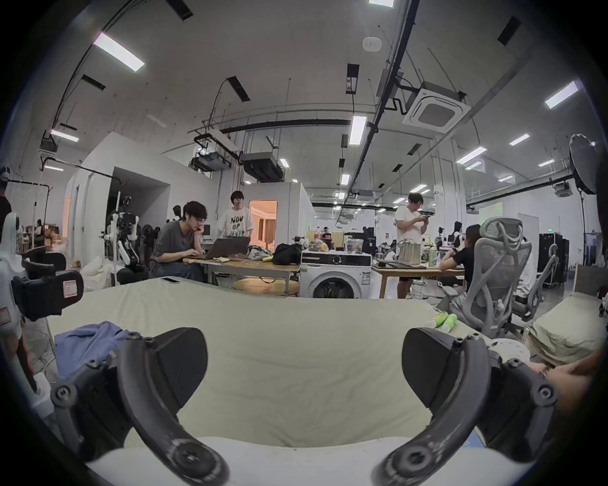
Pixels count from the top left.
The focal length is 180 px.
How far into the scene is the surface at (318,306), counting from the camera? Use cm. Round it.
99
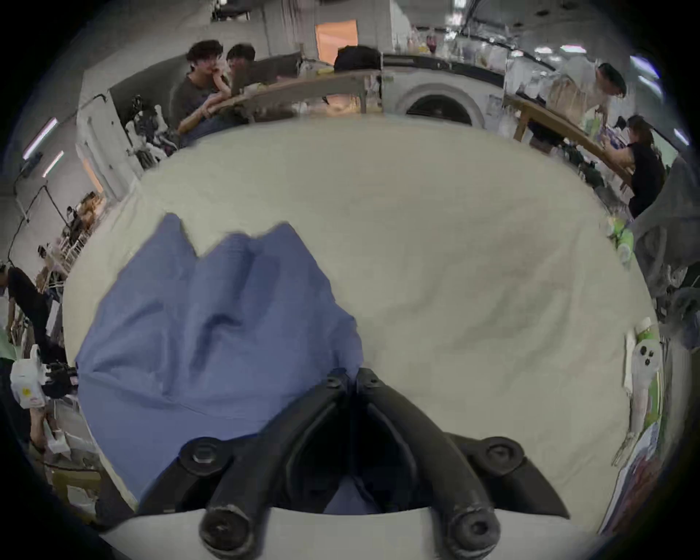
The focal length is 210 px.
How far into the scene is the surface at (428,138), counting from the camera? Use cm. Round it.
40
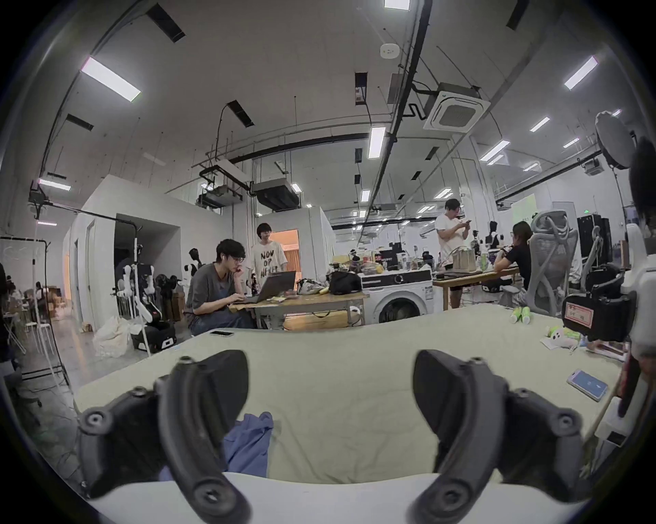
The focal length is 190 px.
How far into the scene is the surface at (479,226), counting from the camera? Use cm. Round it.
507
